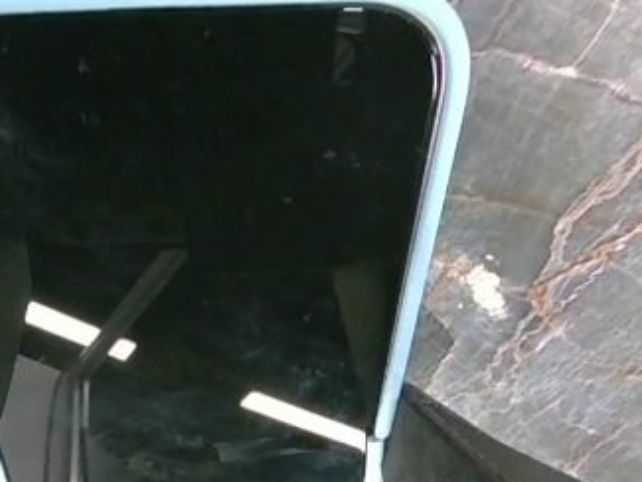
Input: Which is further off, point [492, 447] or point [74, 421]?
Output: point [74, 421]
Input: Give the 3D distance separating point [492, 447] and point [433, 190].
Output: approx. 3.6 centimeters
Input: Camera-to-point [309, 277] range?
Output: approx. 12.0 centimeters
